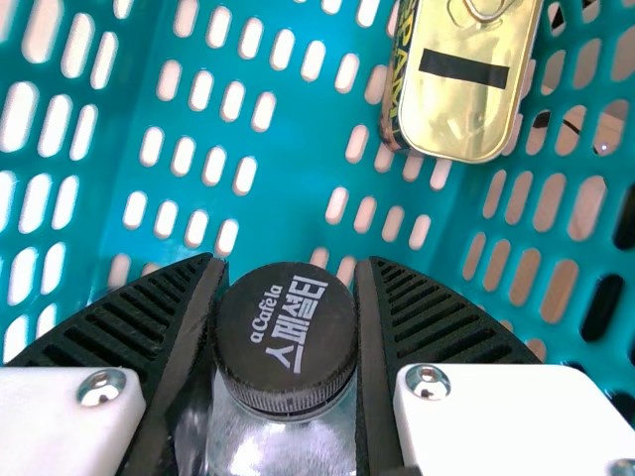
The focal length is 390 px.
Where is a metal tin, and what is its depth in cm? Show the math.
Position in the image: (459, 57)
Opposite edges: (390, 62), (521, 85)
Size in the image = √((521 − 390)² + (85 − 62)²) = 133 px
Physical size ≈ 6.3 cm
Distance from the camera = focal length × physical size / size in the image = 390 × 6.3 / 133 = 18.5 cm
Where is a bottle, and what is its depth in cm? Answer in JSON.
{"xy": [285, 322], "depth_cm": 9.9}
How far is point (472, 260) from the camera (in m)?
0.203
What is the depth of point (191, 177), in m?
0.219
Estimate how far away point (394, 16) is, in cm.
21.5
